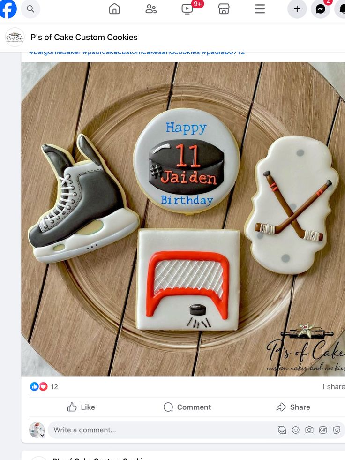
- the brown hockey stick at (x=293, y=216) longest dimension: 6 centimeters
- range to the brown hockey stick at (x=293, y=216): 32 centimeters
